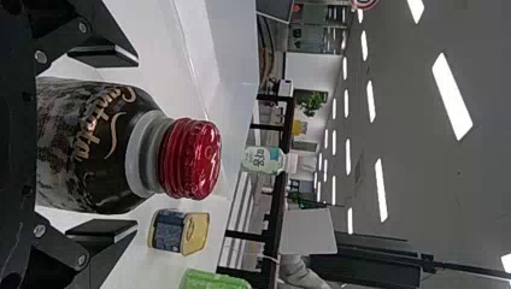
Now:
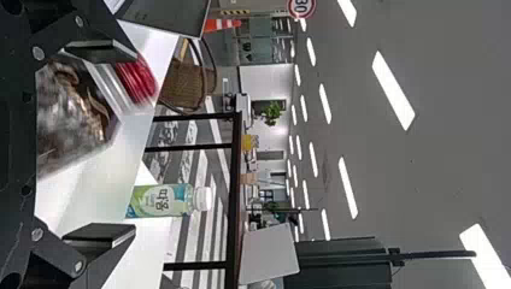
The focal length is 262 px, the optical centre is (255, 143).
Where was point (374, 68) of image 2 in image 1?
[434, 70]
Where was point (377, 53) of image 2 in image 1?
[440, 56]
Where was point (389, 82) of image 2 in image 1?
[448, 87]
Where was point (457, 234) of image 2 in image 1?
[498, 255]
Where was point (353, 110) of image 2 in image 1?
[401, 112]
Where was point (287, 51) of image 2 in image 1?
[337, 42]
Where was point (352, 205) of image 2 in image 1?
[383, 208]
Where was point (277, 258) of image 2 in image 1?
[316, 237]
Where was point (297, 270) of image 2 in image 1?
[335, 251]
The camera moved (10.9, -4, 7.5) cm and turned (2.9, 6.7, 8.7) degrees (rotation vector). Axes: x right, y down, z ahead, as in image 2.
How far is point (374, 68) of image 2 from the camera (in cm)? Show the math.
Match in image 1: (434, 70)
Lens distortion: small
With the camera's turn undone = (434, 70) rotated by (-2.9, -6.7, -8.7) degrees = (379, 66)
Shift in x = 379 - 374 = 5 px, too small to triangulate
Depth ~ 355.5 cm
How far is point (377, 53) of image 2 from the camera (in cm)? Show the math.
Match in image 1: (440, 56)
Lens distortion: small
With the camera's turn undone = (440, 56) rotated by (-2.9, -6.7, -8.7) degrees = (382, 53)
Shift in x = 382 - 377 = 5 px, too small to triangulate
Depth ~ 345.0 cm
